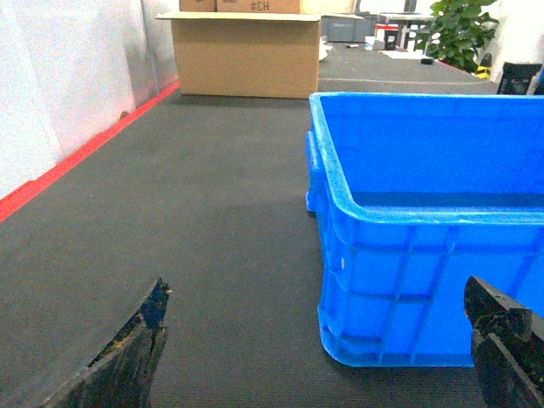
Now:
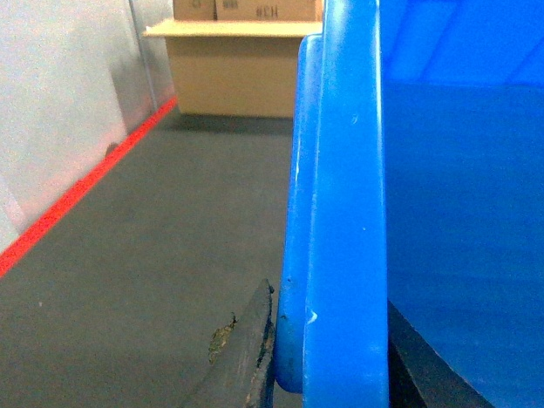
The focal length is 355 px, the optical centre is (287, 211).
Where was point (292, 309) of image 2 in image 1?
moved
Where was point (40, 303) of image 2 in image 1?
[91, 195]
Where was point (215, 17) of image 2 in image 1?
[215, 9]
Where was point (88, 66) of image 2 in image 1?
[109, 41]
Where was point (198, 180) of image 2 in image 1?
[206, 131]
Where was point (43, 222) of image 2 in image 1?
[77, 155]
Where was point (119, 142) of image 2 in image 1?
[129, 112]
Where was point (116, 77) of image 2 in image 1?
[129, 58]
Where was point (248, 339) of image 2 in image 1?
on the gripper
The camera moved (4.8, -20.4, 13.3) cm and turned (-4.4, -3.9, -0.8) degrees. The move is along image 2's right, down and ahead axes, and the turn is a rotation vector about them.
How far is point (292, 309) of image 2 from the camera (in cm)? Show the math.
In image 1: it moved, so can't triangulate
Depth ≈ 7.4 cm
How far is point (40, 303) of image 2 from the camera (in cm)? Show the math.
In image 1: (91, 195)
Lens distortion: small
With the camera's turn undone = (91, 195) rotated by (4.4, 3.9, 0.8) degrees = (121, 166)
Parallax in y = 166 − 303 = -137 px
Pixels from centre = 166 − 211 = -45 px
Depth = (focal length × move down − pixels from centre × move ahead) / parallax = (355 × (-20.4) − (-45) × 13.3) / (-137) = (-7242 − (-598.5)) / (-137) = -6643.5 / (-137) = 48.5 cm
